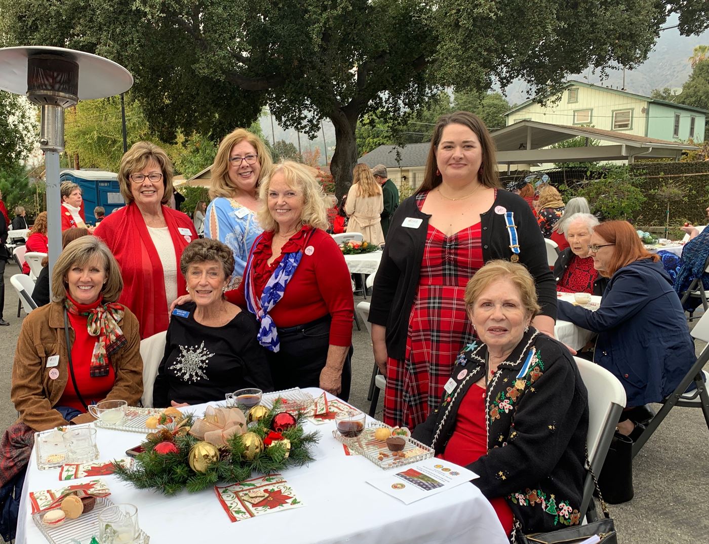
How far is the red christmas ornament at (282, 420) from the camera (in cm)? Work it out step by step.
Opposite edges: (272, 422), (296, 422)
Actual size ≈ 8.1 cm
Size in pixels = 296 - 272 = 24 px
Focal length ≈ 580 px
Depth = focal length × actual size / size in pixels = 580 × 8.1 / 24 = 195.8 cm
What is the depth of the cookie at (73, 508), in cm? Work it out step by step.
Opposite edges: (72, 494), (72, 519)
Actual size ≈ 6.4 cm
Size in pixels = 519 - 494 = 25 px
Depth = focal length × actual size / size in pixels = 580 × 6.4 / 25 = 148.5 cm
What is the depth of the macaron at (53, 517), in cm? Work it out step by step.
Opposite edges: (41, 517), (65, 517)
Actual size ≈ 6.1 cm
Size in pixels = 65 - 41 = 24 px
Depth = focal length × actual size / size in pixels = 580 × 6.1 / 24 = 147.4 cm
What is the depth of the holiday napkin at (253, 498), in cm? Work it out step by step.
Opposite edges: (221, 505), (292, 489)
Actual size ≈ 20.4 cm
Size in pixels = √((292 - 221)² + (505 - 489)²) = 73 px
Depth = focal length × actual size / size in pixels = 580 × 20.4 / 73 = 162.1 cm
